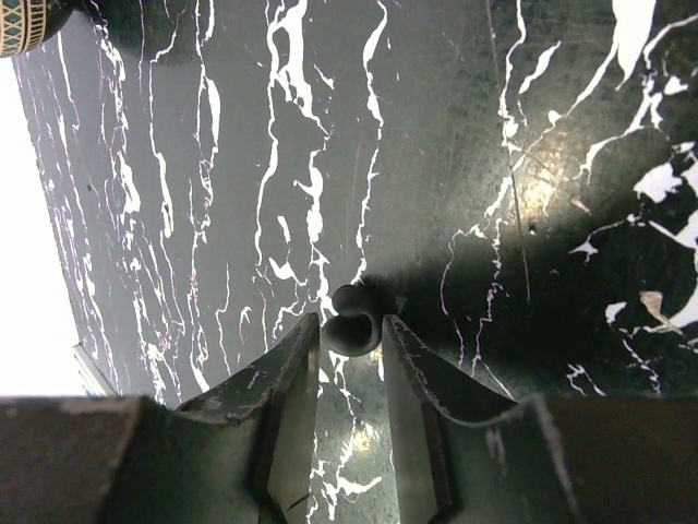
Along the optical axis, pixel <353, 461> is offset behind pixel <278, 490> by 12.2 cm.
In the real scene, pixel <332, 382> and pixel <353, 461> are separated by 4.0 cm, point to point.
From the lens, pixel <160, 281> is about 29.4 cm away.
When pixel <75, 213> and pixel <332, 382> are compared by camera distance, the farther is pixel <75, 213>.
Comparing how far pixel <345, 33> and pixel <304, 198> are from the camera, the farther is pixel <304, 198>.
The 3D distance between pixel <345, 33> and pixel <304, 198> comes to 5.9 cm.
